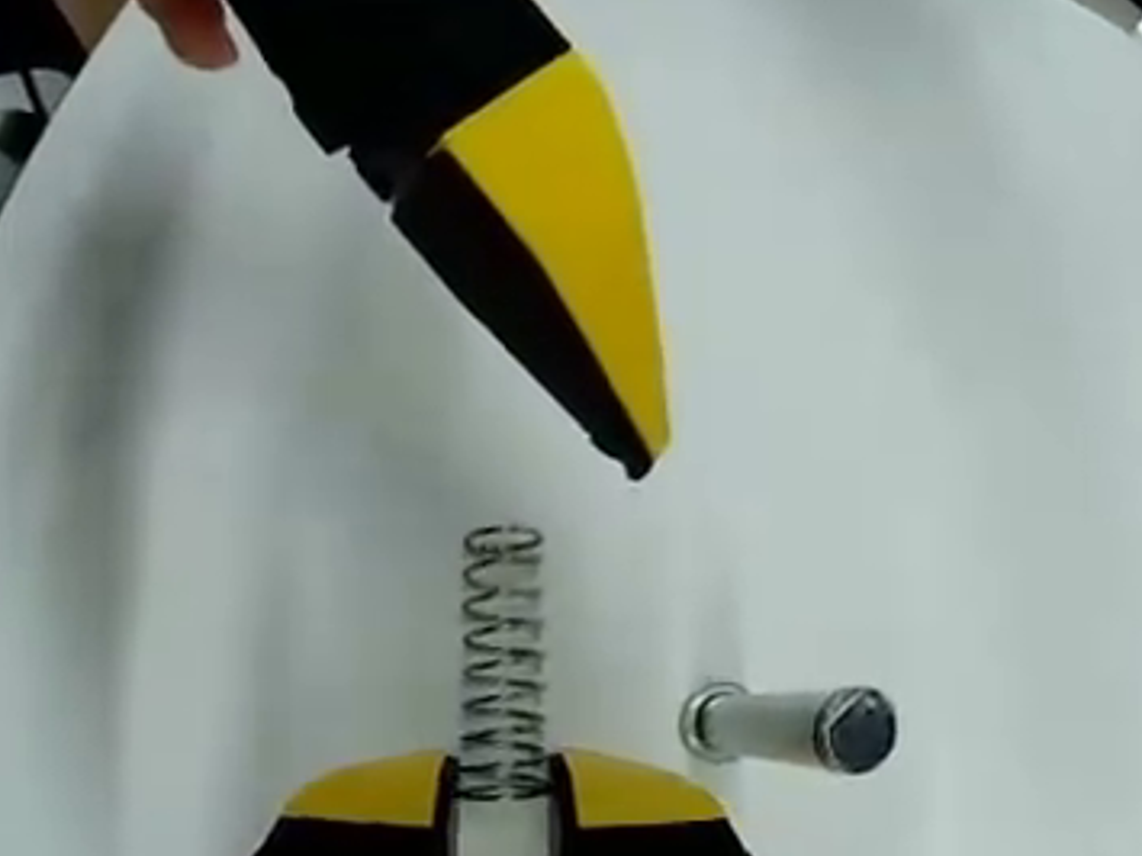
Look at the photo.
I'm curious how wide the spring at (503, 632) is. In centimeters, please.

Around 1.6 cm, I'd say.

